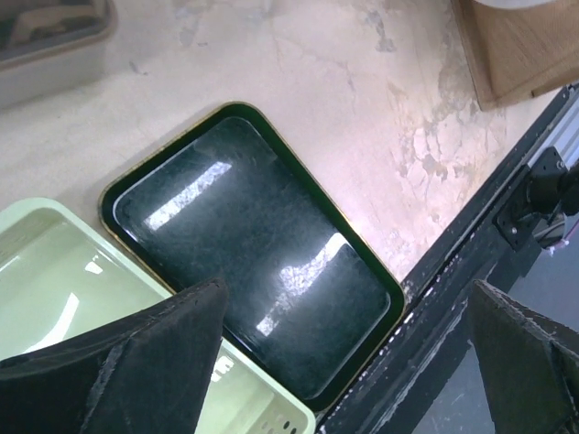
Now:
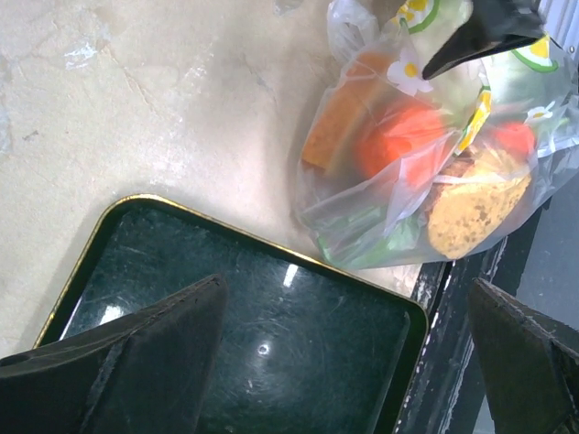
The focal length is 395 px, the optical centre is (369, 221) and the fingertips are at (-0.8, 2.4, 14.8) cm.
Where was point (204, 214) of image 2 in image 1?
[283, 139]
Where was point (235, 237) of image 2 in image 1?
[294, 170]
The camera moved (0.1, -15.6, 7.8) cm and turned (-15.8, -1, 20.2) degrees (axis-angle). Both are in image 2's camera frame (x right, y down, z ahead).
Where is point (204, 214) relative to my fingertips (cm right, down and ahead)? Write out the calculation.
In image 1: (283, 139)
Lens distortion: small
Corrected for the turn = (283, 139) rotated by (15.8, 1, -20.2) degrees = (238, 57)
Parallax in y = 57 - 214 = -157 px
Pixels from centre = 57 - 221 = -164 px
Depth = (focal length × move down - pixels from centre × move ahead) / parallax = (395 × (-15.6) - (-164) × 7.8) / (-157) = (-6162 - (-1279.2)) / (-157) = -4882.8 / (-157) = 31.1 cm
Right of the camera = (x - centre x) × depth / focal length = (204 - 369) × 31.1 / 395 = -13.0 cm
Down from the camera = (y - centre y) × depth / focal length = (214 - 221) × 31.1 / 395 = -0.6 cm
Offset = (right, down, depth) - fingertips = (-13.0, -0.6, 31.1) - (-0.8, 2.4, 14.8) = (-12.2, -3.0, 16.3) cm
If I closed now, would that point be between the fingertips? no
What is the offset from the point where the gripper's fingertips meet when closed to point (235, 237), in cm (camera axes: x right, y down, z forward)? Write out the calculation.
In image 1: (294, 170)
Lens distortion: small
Corrected for the turn = (294, 170) rotated by (15.8, 1, -20.2) degrees = (263, 86)
Parallax in y = 86 - 237 = -151 px
Pixels from centre = 86 - 221 = -135 px
Depth = (focal length × move down - pixels from centre × move ahead) / parallax = (395 × (-15.6) - (-135) × 7.8) / (-151) = (-6162 - (-1053)) / (-151) = -5109 / (-151) = 33.8 cm
Right of the camera = (x - centre x) × depth / focal length = (235 - 369) × 33.8 / 395 = -11.5 cm
Down from the camera = (y - centre y) × depth / focal length = (237 - 221) × 33.8 / 395 = 1.4 cm
Offset = (right, down, depth) - fingertips = (-11.5, 1.4, 33.8) - (-0.8, 2.4, 14.8) = (-10.7, -1.0, 19.0) cm
If I closed now, would that point be between the fingertips? no
